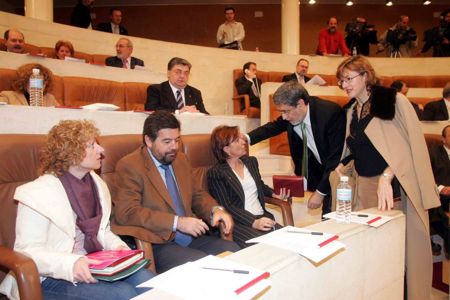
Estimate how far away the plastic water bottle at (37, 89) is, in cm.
248.2
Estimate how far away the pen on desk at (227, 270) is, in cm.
92.8
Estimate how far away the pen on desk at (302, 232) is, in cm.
128.2
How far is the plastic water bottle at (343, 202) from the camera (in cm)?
153.1
